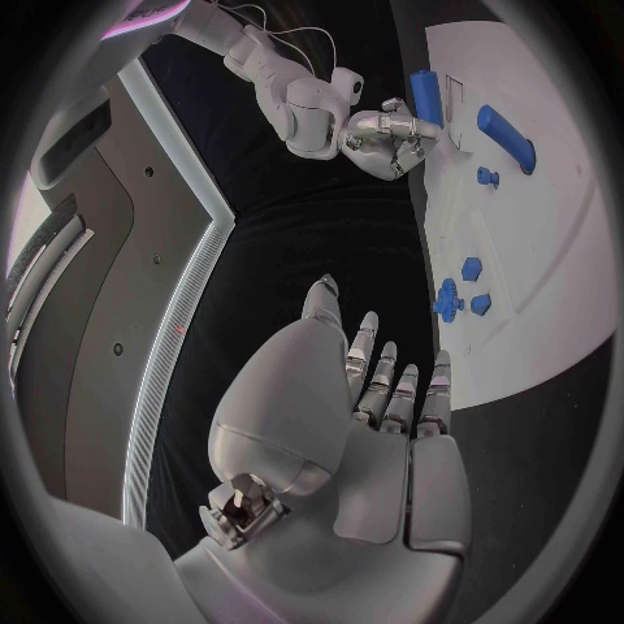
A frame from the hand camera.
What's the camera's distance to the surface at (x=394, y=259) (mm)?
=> approx. 797 millimeters
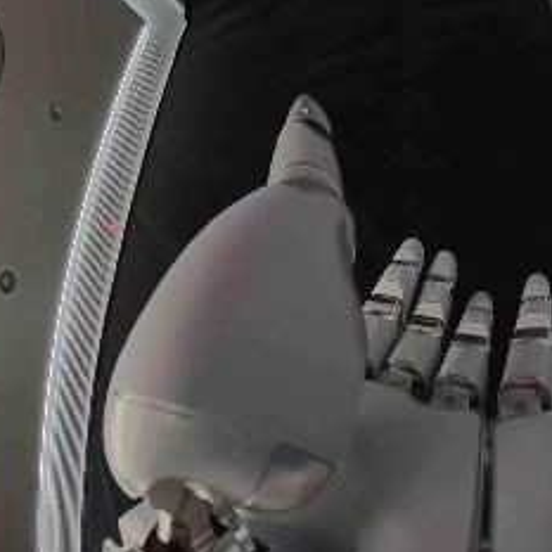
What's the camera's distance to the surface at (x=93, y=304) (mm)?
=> approx. 1451 millimeters
